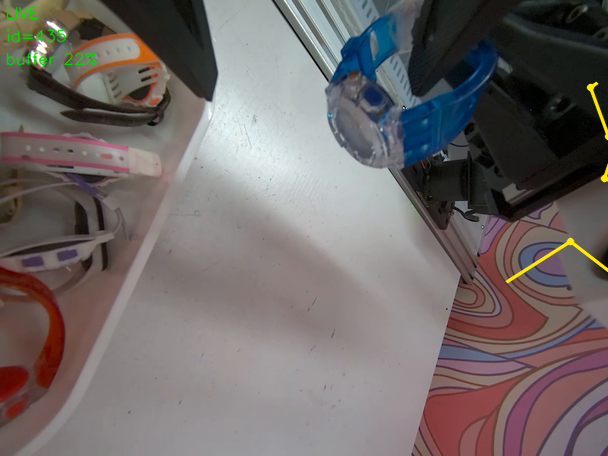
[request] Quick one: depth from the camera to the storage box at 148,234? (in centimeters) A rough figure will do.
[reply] 17 centimetres
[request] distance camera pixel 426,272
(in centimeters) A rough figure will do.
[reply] 47 centimetres
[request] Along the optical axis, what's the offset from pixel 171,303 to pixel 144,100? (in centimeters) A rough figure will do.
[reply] -4 centimetres
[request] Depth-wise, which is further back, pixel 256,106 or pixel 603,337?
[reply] pixel 603,337
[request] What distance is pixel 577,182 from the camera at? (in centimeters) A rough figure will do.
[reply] 12 centimetres
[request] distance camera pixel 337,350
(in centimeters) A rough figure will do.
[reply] 34 centimetres
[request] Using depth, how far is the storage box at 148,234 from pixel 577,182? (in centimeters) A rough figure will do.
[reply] 24 centimetres
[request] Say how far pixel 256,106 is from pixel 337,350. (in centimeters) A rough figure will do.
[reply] 29 centimetres
